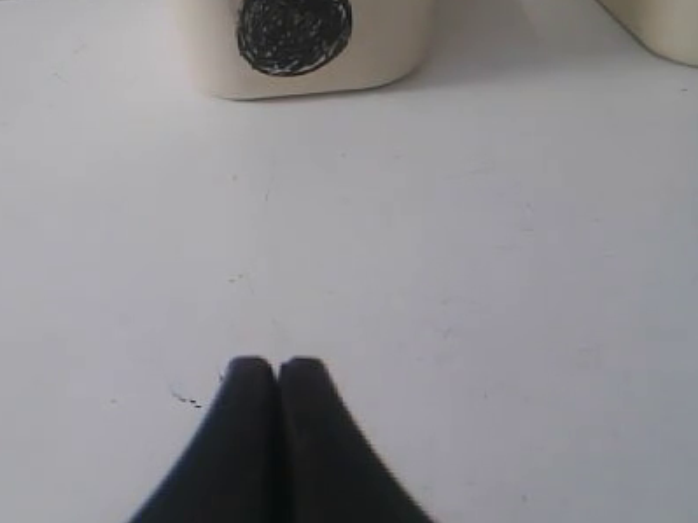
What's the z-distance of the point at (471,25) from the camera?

The estimated depth of the point at (471,25) from the camera is 0.593 m.

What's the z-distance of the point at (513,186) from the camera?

The estimated depth of the point at (513,186) from the camera is 0.441 m.

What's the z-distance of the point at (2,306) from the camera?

The estimated depth of the point at (2,306) from the camera is 0.380 m.

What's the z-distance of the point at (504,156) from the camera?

The estimated depth of the point at (504,156) from the camera is 0.463 m.

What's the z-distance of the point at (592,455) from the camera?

The estimated depth of the point at (592,455) from the camera is 0.311 m.

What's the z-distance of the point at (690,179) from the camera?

The estimated depth of the point at (690,179) from the camera is 0.440 m.

